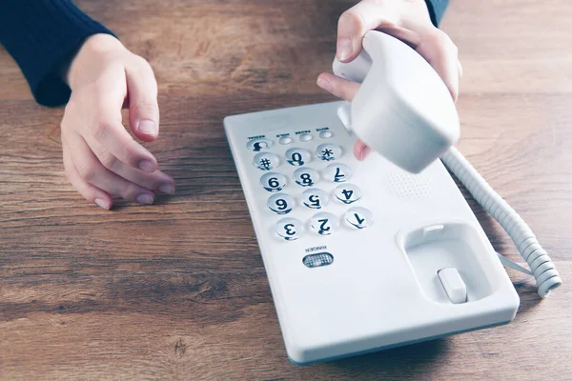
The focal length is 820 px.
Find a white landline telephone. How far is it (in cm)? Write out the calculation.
Position in the image: (376, 214)
Endpoints: (318, 106), (439, 334)
Span in pixels = √((439 - 318)² + (334 - 106)²) = 258 px
True span ≈ 18.5 cm
Distance from the camera = focal length · true span / span in pixels = 820 · 18.5 / 258 = 58.8 cm
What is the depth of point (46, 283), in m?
0.59
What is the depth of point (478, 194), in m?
0.65
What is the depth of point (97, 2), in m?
0.85
